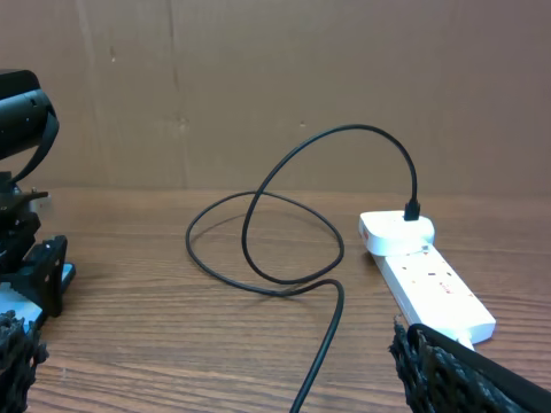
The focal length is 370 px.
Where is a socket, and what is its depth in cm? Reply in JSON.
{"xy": [433, 286], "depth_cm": 34.7}
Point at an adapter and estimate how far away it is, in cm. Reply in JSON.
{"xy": [396, 233], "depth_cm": 38.7}
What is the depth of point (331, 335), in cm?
32.6
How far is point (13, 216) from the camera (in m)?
0.342
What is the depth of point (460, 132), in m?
0.540
